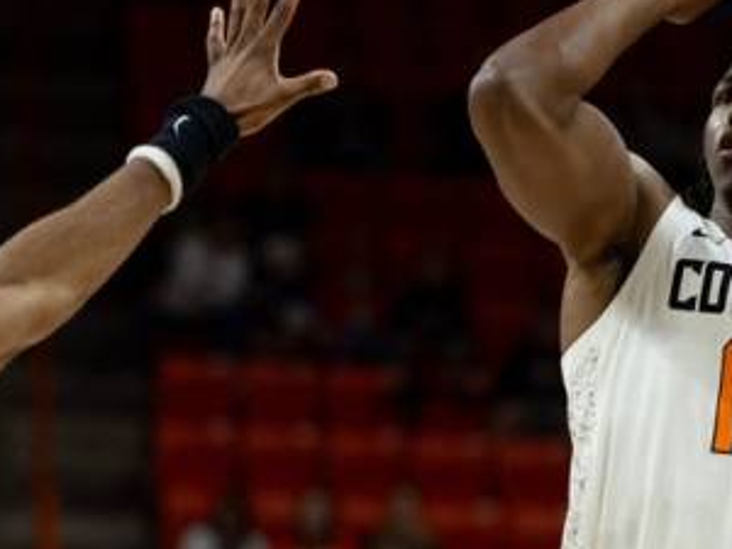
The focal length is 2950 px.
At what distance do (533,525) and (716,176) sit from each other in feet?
38.3

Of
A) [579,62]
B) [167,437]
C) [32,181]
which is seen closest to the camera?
[579,62]

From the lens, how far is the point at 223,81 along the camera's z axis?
5382mm

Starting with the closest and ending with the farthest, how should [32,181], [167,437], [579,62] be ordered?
[579,62] → [167,437] → [32,181]

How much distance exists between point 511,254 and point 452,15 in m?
3.04

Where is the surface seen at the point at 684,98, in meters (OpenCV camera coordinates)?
(2.31, -1.27, 21.40)

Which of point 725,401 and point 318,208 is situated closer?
point 725,401

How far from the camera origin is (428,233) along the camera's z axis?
1994 centimetres

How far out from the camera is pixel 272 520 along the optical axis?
1665cm

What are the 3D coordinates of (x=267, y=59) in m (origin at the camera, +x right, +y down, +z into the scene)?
(-0.18, -0.39, 5.41)

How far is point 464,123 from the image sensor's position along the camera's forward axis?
20320mm

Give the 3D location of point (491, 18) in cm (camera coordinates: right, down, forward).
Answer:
(95, -194, 2229)

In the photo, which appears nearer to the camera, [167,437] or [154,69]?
[167,437]

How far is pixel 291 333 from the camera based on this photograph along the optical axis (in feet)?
59.9

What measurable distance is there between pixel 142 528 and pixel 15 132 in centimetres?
410

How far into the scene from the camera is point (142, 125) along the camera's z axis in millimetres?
20431

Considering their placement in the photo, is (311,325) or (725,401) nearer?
(725,401)

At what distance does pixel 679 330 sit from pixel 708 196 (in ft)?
2.06

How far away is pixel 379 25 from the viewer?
71.6 ft

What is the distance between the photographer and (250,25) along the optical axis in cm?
544

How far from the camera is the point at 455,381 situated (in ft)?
59.5

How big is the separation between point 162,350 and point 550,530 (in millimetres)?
2907

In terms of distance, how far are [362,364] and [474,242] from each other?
2035 millimetres
